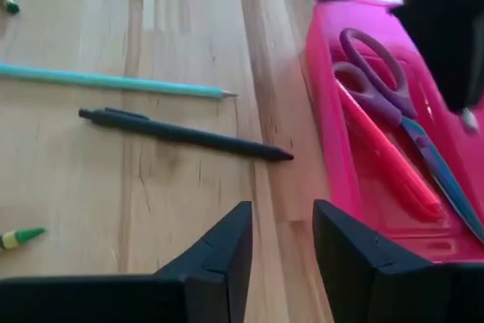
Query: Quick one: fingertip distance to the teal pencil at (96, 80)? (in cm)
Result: 17.0 centimeters
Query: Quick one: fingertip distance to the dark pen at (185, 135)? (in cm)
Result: 10.9 centimeters
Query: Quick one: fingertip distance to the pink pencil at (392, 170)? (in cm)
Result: 13.7 centimeters
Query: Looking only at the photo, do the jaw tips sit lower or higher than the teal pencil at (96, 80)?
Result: lower
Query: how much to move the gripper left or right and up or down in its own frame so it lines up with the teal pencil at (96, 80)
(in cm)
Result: left 12.0 centimeters and up 3.9 centimeters
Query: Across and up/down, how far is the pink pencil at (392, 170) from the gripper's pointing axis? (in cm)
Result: right 9.0 centimeters and down 2.4 centimeters
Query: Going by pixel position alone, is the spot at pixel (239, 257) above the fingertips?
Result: no
